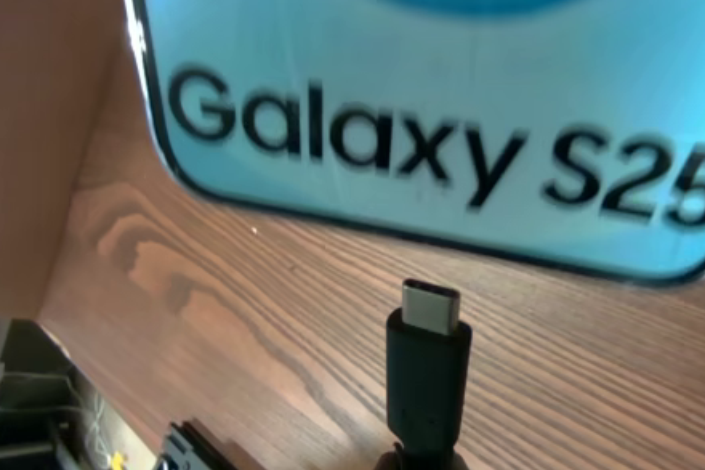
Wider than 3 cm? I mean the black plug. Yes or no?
no
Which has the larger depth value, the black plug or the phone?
the black plug
